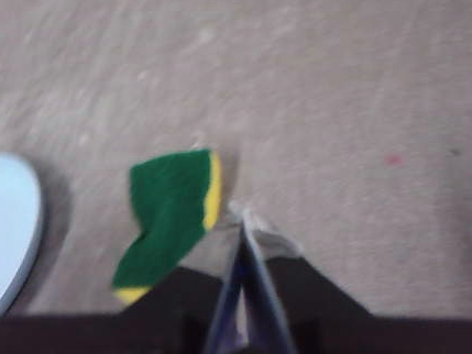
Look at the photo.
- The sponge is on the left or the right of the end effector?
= left
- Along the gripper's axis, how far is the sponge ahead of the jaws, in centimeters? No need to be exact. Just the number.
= 19
